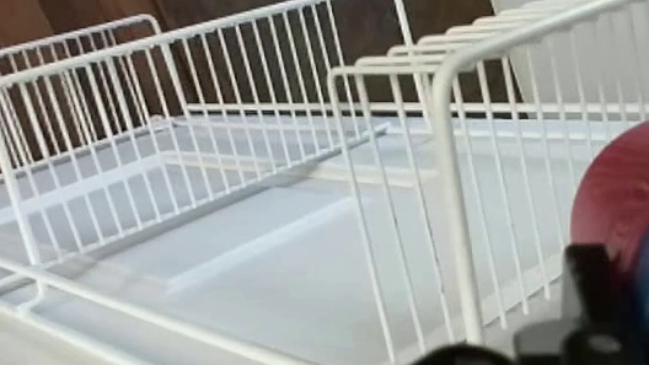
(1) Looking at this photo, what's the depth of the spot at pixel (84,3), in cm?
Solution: Its depth is about 104.5cm.
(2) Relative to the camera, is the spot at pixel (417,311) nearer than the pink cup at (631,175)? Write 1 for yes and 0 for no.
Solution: 0
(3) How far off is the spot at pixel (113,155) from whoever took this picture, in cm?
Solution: Roughly 90.1cm from the viewpoint.
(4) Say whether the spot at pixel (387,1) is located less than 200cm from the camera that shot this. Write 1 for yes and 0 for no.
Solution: 1
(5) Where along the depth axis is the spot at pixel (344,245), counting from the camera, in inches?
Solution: That's 20.5in.
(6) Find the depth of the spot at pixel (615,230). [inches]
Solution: 6.3in.
